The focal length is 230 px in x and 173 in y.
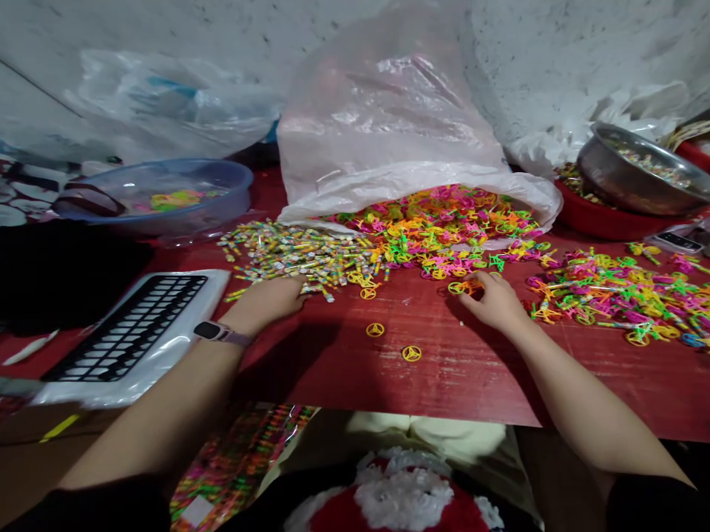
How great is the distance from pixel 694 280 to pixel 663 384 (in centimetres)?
35.1

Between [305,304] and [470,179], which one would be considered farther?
[305,304]

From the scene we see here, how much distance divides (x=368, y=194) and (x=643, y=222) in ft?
2.052

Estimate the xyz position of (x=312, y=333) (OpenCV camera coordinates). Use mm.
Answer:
(-66, 156, 444)

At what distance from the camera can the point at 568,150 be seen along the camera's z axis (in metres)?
0.570

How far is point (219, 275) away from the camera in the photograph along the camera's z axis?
22.50 inches

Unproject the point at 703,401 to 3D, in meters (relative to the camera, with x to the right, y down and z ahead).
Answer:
(0.513, 0.274, 0.209)

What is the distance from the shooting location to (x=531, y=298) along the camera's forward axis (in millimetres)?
387

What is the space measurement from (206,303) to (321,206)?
320 mm

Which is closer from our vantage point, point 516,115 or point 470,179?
point 470,179

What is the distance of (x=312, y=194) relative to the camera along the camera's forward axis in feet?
1.584

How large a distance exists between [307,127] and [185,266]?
51.6 cm

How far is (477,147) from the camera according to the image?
20.97 inches

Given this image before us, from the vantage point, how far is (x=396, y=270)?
505 mm

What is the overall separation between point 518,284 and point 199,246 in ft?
2.480

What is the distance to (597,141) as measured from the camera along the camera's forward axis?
33.2cm

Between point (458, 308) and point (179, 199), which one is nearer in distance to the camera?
point (458, 308)

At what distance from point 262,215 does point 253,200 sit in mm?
173

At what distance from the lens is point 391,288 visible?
0.477 m

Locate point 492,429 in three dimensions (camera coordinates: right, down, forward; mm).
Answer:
(226, 365, 338)

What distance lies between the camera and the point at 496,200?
479 mm
